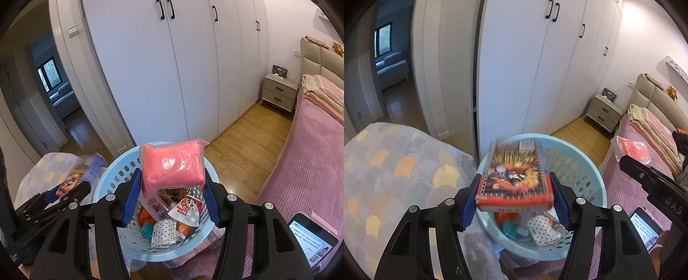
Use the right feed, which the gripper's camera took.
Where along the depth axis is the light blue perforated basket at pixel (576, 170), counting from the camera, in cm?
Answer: About 31.1 cm
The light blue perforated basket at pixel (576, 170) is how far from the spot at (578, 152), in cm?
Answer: About 4.9 cm
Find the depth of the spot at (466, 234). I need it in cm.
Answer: About 13.3 cm
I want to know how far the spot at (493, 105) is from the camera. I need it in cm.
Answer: About 56.1 cm
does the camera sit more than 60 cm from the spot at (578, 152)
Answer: No
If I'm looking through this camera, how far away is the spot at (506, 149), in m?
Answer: About 0.139 m
